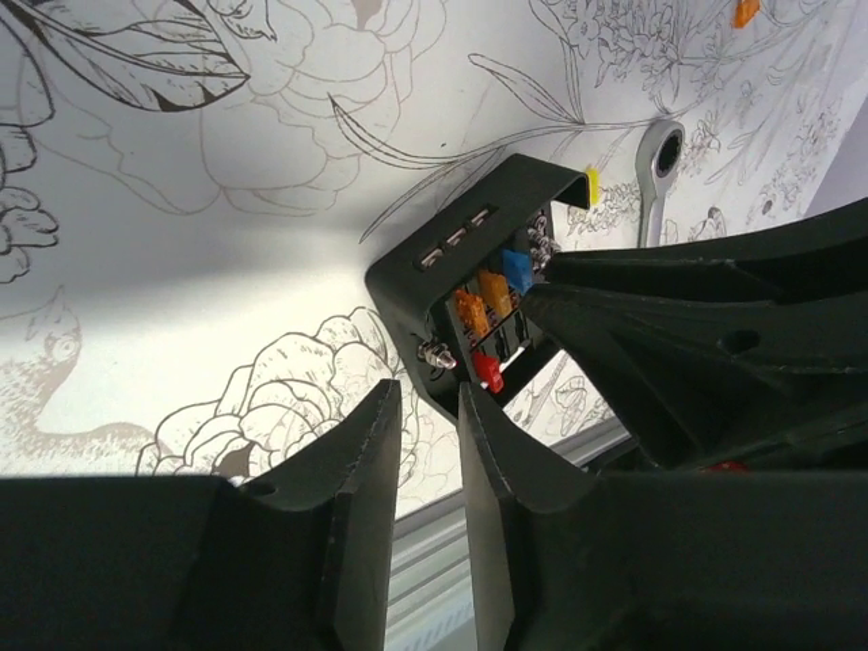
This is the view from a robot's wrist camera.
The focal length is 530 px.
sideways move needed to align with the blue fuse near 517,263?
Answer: right: 3.7cm
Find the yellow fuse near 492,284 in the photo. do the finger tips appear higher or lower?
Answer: lower
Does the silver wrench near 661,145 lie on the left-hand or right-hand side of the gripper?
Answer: right
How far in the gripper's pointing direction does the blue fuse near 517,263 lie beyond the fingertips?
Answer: 6.2cm
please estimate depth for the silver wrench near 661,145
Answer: 27.6cm
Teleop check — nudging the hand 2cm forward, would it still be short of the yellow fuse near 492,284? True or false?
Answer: true
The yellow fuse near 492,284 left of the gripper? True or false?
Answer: false
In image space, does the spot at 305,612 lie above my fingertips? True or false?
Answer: false
